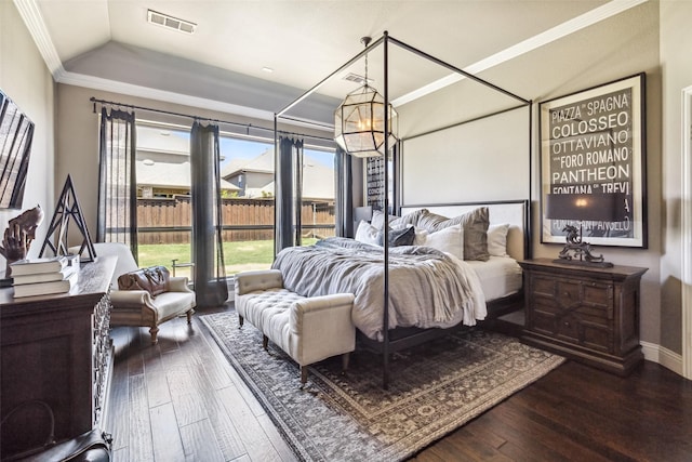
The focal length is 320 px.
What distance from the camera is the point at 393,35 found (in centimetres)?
349

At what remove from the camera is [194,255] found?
4.42m

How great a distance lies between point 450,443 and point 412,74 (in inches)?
169

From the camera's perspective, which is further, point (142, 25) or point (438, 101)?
point (438, 101)

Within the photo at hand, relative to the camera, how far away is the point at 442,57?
3953 millimetres

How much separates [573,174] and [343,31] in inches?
110

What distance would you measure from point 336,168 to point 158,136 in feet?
9.22

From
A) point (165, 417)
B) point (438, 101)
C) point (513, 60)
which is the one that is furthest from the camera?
point (438, 101)

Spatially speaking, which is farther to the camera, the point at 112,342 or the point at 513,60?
the point at 513,60

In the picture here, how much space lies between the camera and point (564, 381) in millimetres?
2418

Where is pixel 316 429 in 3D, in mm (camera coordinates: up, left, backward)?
(-1151, 173, -1853)

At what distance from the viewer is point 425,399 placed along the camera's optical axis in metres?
2.15

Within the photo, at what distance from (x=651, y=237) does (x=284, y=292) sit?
3.34m

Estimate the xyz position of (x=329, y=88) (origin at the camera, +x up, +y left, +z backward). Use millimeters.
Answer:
(2224, 261, -4961)

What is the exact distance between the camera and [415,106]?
16.6 feet

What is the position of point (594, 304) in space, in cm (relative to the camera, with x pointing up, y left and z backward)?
(-61, -207, -266)

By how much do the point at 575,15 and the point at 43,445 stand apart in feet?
15.9

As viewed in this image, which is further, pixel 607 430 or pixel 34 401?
pixel 607 430

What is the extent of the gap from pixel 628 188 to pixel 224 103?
4.84 m

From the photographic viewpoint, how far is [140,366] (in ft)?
8.68

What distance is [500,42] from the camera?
3.57 meters

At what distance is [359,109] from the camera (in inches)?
129

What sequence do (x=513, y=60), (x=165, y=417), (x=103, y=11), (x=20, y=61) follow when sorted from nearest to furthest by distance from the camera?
(x=165, y=417) → (x=20, y=61) → (x=103, y=11) → (x=513, y=60)
